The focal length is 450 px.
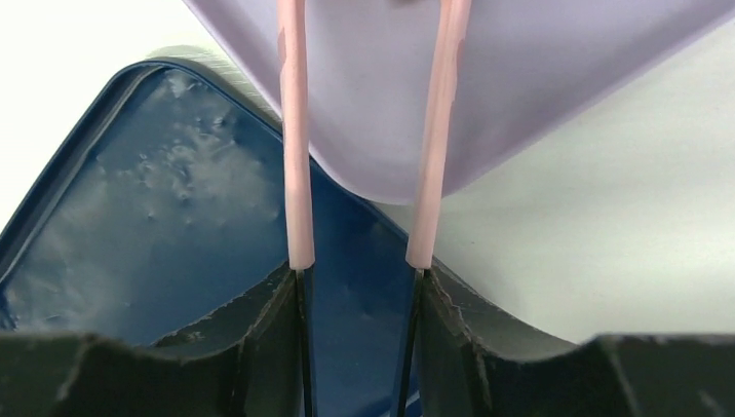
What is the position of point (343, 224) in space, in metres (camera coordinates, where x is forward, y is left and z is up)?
(0.175, 0.010, -0.006)

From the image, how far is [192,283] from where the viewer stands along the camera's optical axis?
187mm

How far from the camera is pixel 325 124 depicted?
156 mm

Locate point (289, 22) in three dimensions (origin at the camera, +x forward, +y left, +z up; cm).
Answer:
(11.0, 1.9, 4.6)

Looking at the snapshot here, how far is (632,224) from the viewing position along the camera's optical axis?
0.179 metres

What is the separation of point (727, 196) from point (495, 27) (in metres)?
0.117

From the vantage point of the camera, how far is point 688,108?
157 millimetres

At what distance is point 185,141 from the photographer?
16.0 centimetres

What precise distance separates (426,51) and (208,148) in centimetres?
8.4

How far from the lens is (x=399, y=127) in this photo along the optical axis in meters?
0.157

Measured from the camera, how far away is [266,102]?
15.4cm

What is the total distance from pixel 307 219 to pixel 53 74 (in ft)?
0.357

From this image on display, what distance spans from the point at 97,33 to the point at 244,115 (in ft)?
0.176

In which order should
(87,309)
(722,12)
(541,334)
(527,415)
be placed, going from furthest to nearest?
(87,309) → (722,12) → (541,334) → (527,415)

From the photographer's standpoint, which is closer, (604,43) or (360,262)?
(604,43)

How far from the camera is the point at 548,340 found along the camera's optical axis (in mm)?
73

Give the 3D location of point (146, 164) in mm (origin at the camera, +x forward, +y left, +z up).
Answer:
(164, 82, 16)

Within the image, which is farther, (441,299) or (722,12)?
(722,12)

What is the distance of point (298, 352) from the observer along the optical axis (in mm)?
106

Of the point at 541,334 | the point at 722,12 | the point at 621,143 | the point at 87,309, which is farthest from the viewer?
the point at 87,309

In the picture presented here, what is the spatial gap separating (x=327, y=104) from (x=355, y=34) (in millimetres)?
25

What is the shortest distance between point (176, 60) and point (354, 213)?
0.270 ft

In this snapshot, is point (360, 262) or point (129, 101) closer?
point (129, 101)
